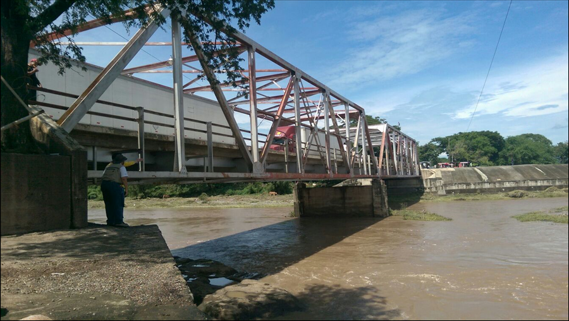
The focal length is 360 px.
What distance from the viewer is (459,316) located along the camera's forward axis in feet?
12.6

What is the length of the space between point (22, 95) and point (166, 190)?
47569 mm

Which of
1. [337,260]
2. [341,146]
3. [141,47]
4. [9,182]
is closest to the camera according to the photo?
[9,182]

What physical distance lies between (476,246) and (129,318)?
1198 centimetres

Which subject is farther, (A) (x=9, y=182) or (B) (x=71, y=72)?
(B) (x=71, y=72)

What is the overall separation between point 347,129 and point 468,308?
15.4 m

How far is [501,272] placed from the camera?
29.1 feet

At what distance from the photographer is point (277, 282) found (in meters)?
9.15

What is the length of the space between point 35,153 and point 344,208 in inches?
856

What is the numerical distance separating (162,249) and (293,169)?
10740mm

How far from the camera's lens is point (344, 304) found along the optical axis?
281 inches

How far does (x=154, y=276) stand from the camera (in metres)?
5.42

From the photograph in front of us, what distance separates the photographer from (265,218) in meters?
27.2

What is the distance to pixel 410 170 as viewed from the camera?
130 ft

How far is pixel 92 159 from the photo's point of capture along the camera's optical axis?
319 inches

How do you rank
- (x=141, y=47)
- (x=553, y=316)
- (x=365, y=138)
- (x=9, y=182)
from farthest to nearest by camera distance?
1. (x=365, y=138)
2. (x=141, y=47)
3. (x=553, y=316)
4. (x=9, y=182)

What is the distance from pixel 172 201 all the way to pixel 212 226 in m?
27.4

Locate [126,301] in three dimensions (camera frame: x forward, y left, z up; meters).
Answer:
(4.66, 2.03, -1.81)

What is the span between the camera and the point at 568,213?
2713 millimetres

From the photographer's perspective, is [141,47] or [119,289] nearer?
[119,289]

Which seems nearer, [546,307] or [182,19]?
[546,307]

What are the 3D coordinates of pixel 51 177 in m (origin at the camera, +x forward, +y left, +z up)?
(5.26, 3.37, -0.24)

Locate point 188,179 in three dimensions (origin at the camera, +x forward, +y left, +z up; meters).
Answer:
(9.29, 2.46, -0.48)
